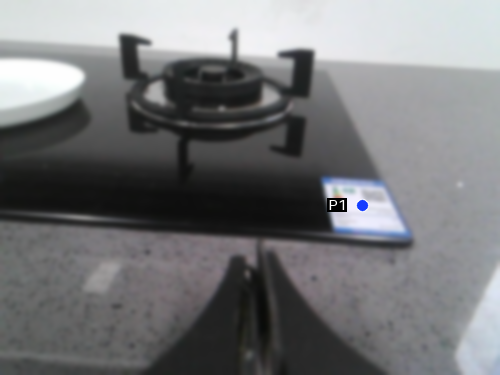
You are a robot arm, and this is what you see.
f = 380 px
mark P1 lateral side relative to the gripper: Right
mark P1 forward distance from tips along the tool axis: 13.8 cm
